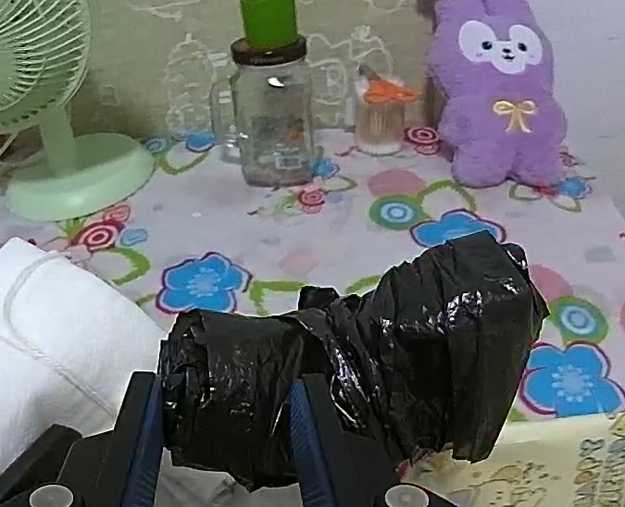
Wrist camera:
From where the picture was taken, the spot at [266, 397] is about 11.8 centimeters away.
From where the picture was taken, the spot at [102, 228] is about 51.5 centimeters away.
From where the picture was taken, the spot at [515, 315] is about 12.5 centimeters away.
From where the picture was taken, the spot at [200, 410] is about 11.5 centimeters away.
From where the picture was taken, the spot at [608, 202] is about 52.0 centimeters away.
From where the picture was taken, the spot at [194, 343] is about 12.5 centimeters away.
